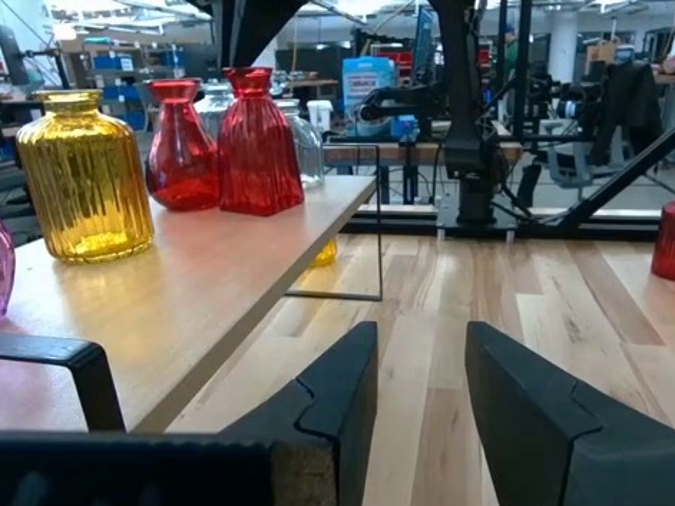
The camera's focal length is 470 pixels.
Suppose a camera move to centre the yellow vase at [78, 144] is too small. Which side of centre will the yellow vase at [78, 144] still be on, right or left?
left
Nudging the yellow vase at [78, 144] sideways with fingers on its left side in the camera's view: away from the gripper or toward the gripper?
toward the gripper
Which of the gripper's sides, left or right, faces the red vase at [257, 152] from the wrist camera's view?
left
